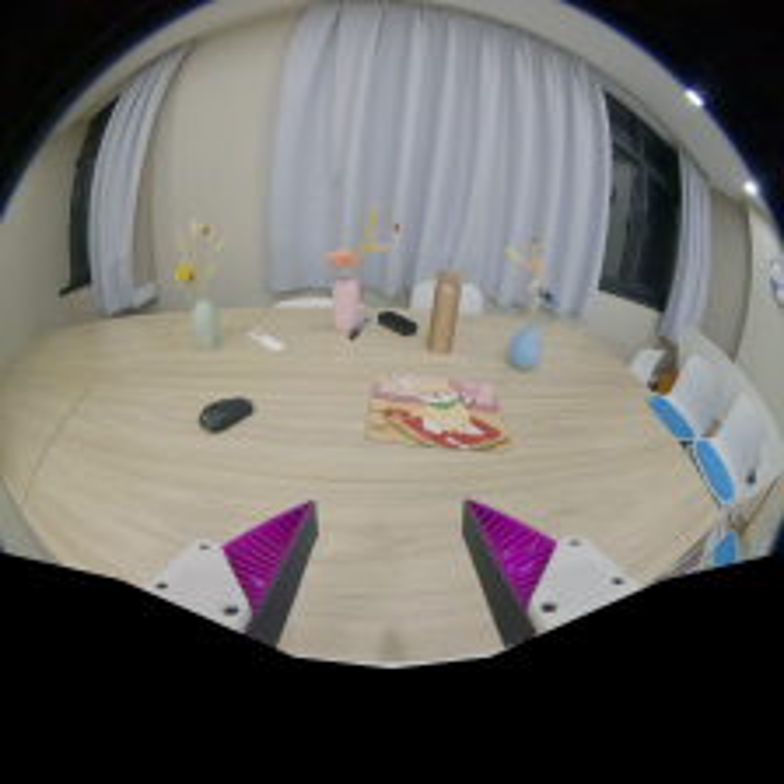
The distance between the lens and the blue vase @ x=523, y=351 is 0.707 meters.
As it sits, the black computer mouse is 0.032 meters tall.
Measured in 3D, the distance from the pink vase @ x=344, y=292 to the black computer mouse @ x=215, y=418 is 0.454 meters.
